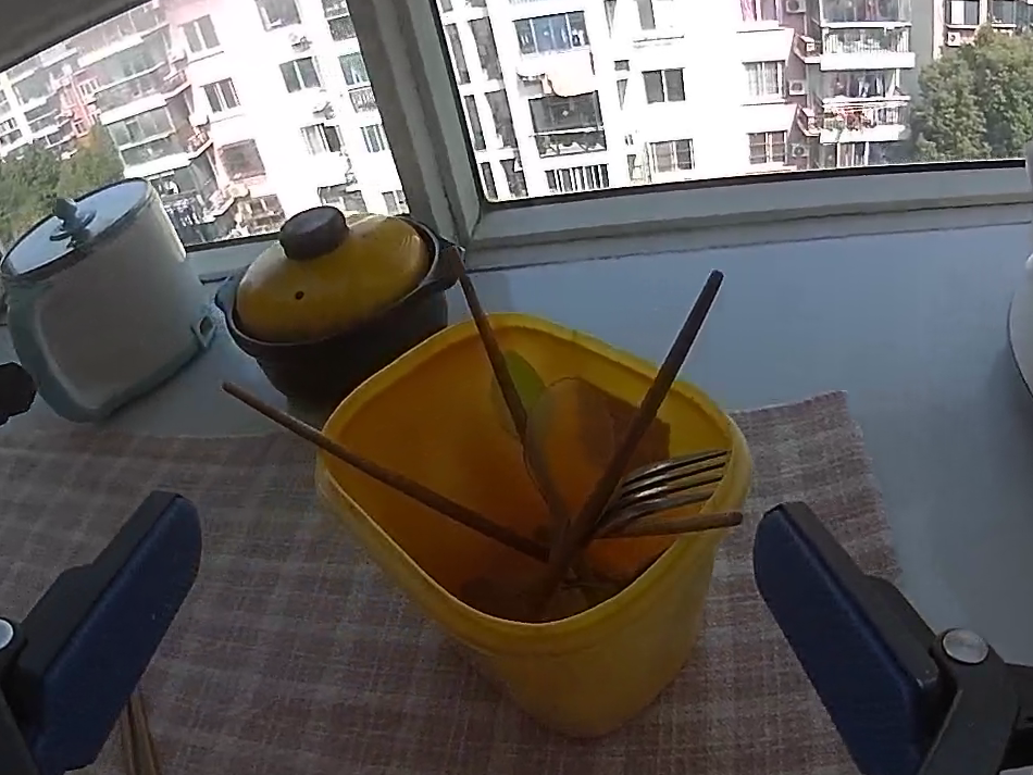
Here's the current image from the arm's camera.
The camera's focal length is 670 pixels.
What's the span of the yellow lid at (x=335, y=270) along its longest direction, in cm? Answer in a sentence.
It's 14.4 cm long.
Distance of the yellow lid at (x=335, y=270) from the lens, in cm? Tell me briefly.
Roughly 44.2 cm.
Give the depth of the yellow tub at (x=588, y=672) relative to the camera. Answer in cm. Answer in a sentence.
Its depth is about 18.5 cm.
